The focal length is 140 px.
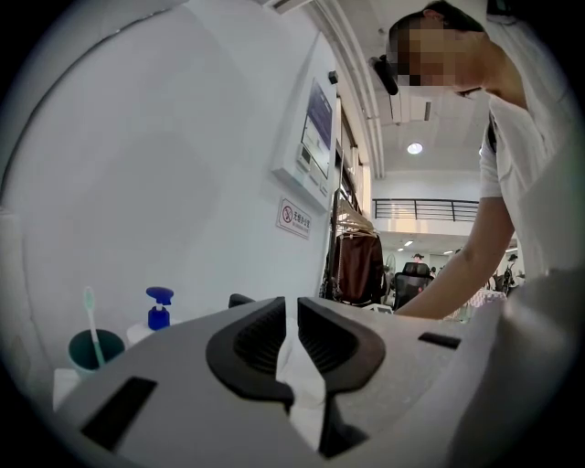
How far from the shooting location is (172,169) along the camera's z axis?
214mm

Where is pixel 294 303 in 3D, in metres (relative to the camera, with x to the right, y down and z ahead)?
(0.019, 0.344, 0.594)

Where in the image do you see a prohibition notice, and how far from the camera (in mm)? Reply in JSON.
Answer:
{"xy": [294, 218], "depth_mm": 583}

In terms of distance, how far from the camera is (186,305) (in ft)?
0.78

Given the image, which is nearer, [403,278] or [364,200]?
[403,278]

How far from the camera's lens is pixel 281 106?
1.507ft

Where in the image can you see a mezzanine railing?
(426,210)

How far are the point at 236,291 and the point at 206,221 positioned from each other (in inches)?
8.05

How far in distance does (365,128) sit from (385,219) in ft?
11.13

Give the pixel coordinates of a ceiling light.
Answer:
(415, 149)

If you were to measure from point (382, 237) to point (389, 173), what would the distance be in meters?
2.76

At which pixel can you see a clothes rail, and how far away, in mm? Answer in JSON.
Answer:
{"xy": [356, 263], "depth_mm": 1256}

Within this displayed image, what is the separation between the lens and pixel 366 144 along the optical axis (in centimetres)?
359.5

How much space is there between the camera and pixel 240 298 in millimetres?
250

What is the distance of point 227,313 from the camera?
0.08 meters

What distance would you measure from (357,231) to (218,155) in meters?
1.34

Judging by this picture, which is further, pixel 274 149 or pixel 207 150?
pixel 274 149

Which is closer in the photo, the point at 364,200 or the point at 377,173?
the point at 364,200

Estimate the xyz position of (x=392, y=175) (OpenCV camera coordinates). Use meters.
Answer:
(4.286, -2.277, 4.813)

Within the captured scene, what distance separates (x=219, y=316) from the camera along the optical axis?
0.236 feet

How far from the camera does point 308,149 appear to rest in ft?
1.87
